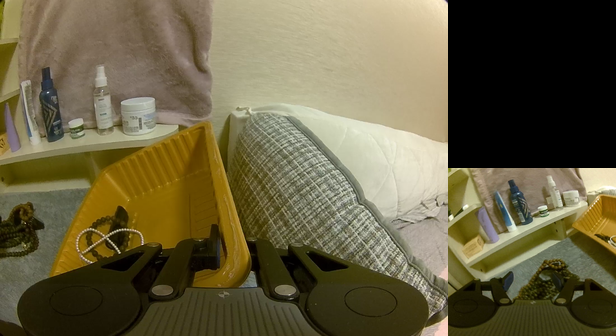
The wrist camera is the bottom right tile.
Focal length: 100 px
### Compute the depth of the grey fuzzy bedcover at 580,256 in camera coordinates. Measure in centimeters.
About 25 centimeters.

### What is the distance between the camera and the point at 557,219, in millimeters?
About 276 millimeters.

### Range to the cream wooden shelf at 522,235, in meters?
About 0.26 meters.

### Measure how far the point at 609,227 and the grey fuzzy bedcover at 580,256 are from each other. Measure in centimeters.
About 16 centimeters.

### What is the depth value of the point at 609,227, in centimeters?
About 25 centimeters.

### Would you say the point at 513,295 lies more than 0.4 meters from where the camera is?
No.

